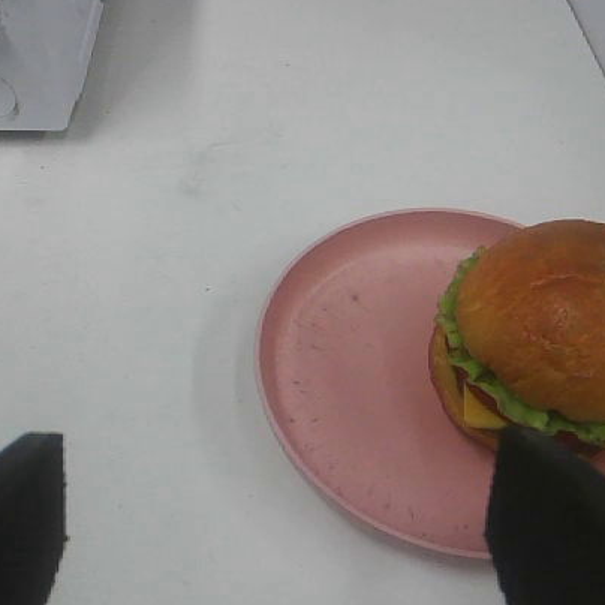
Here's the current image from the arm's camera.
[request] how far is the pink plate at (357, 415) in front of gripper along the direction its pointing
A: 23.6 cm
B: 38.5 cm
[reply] A
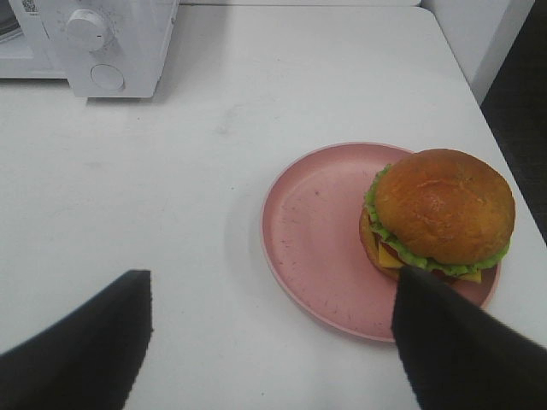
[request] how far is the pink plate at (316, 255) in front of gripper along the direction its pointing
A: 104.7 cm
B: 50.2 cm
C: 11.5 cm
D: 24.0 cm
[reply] D
